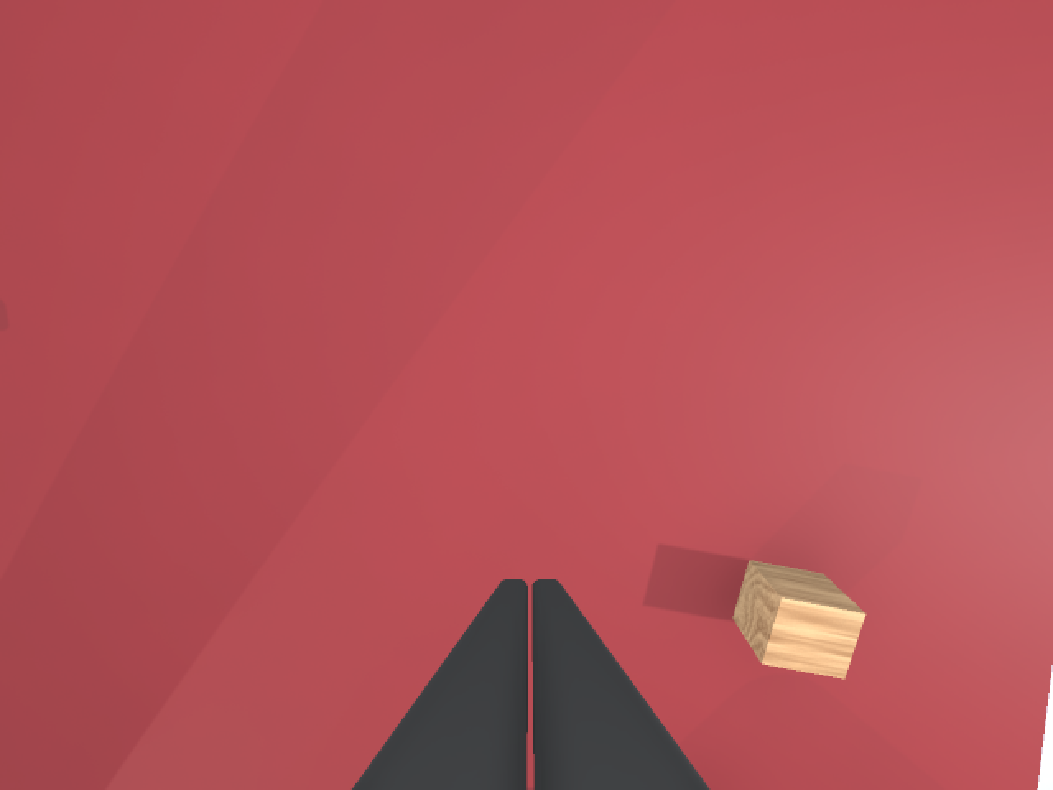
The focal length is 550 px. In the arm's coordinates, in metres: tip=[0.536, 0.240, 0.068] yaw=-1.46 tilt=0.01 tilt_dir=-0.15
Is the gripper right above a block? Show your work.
Block: pixel (797, 619)
Spot straight below the gripper: (528, 433)
Offset right in the image ≈ 0.102 m
Offset up in the image ≈ -0.066 m
Image right, in the arm's axes = (cos(yaw), sin(yaw)) = (cos(-1.46), sin(-1.46)) = (0.111, -0.994)
Image up, in the arm's axes = (-sin(yaw), cos(yaw)) = (0.994, 0.111)
Move = offset right × image right + offset up × image up = 0.102 × (0.111, -0.994) + (-0.066) × (0.994, 0.111) = (-0.054, -0.109) m
Target = tip + move = (0.536, 0.240) + (-0.054, -0.109) = (0.482, 0.131) m
Length of the move = √((-0.054)² + (-0.109)²) = 0.122 m
Lined up (within 0.02 m)? 0.122 ≥ 0.02, so no
